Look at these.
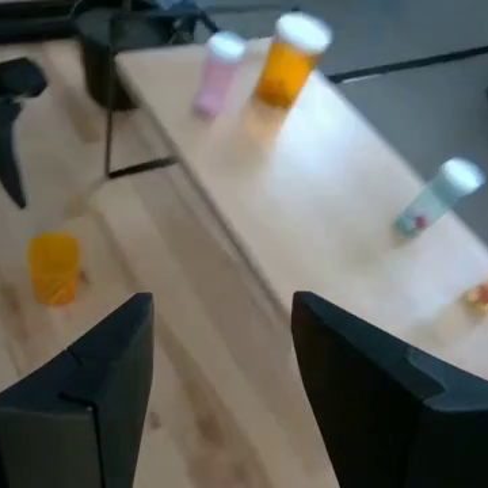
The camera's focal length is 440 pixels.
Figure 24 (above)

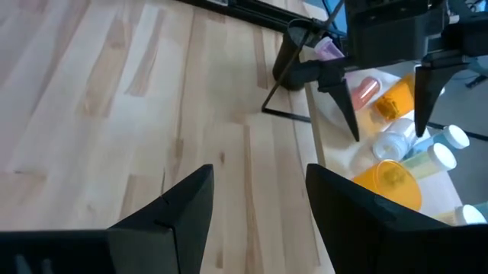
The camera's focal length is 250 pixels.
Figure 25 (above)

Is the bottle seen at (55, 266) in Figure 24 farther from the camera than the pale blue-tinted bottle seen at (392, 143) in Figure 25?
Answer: yep
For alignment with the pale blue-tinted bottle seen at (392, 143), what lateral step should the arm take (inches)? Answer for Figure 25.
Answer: 6.1 inches right
